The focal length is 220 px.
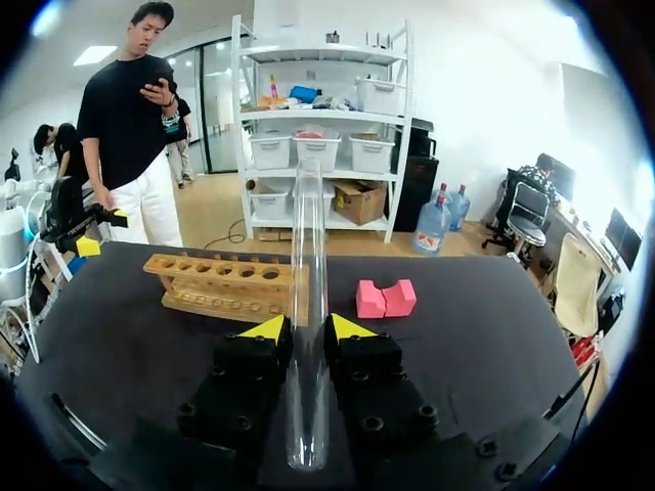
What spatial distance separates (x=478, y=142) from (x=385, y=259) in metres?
2.166

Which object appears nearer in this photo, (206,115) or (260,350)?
(260,350)

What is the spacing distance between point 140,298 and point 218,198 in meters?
2.406

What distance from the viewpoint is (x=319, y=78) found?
1.439 m

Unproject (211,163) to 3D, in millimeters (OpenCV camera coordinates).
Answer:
(-1775, -1297, 3266)

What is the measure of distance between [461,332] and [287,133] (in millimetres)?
1644

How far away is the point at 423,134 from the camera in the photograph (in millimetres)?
1540

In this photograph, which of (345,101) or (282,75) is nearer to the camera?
(345,101)

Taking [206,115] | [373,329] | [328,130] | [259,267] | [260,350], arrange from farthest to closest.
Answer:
[206,115] > [328,130] > [373,329] > [259,267] > [260,350]

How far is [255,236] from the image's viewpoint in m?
1.786

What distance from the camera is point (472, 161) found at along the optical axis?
5.551 feet

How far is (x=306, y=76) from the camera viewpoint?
4.677ft

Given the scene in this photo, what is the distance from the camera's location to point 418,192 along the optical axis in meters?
1.644

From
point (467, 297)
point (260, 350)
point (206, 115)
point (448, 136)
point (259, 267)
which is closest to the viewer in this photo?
point (260, 350)

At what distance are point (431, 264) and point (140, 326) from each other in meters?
0.544

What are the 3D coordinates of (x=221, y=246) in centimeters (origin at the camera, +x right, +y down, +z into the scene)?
(-77.9, 6.4, 170.0)

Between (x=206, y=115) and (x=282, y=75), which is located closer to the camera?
(x=282, y=75)

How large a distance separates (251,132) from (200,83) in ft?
6.655

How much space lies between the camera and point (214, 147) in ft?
10.249

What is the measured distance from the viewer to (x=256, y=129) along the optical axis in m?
1.672

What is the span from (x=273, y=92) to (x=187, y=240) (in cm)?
147.6

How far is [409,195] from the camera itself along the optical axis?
1.663m

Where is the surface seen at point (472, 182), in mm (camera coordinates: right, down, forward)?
(1705, -605, 1829)
